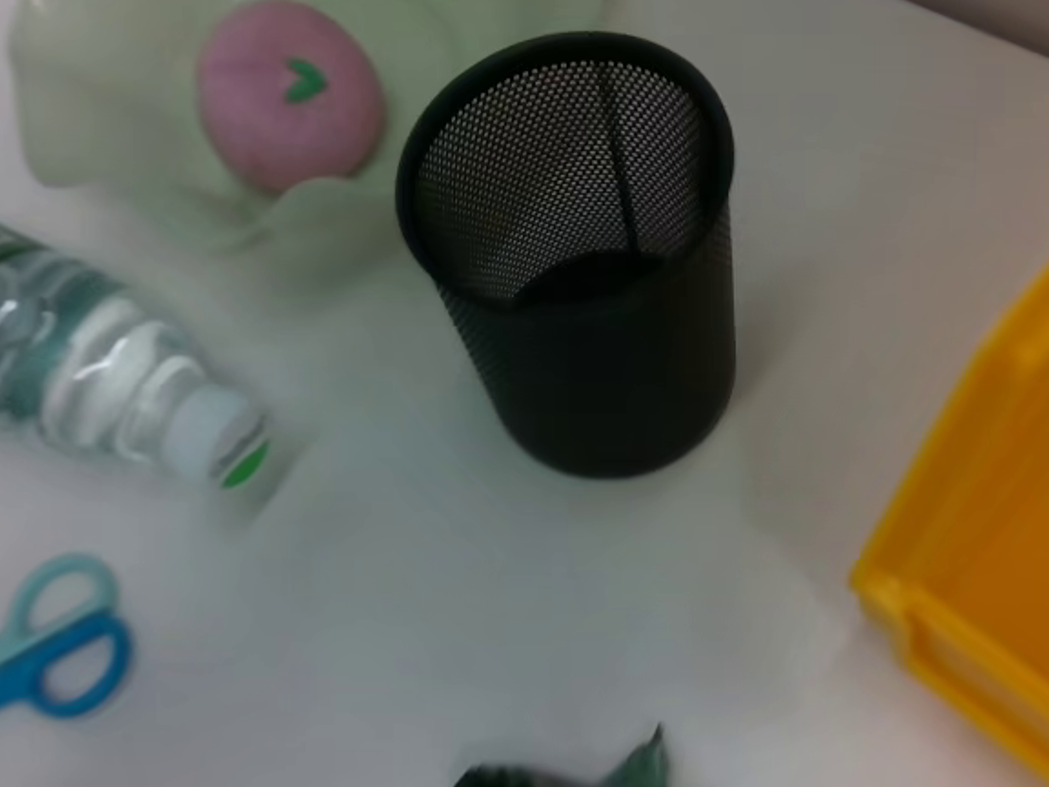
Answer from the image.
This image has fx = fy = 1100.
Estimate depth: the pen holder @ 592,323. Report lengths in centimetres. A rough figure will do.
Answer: 26 cm
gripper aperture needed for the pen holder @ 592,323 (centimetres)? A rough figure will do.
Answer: 8 cm
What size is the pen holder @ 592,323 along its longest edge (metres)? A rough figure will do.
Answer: 0.13 m
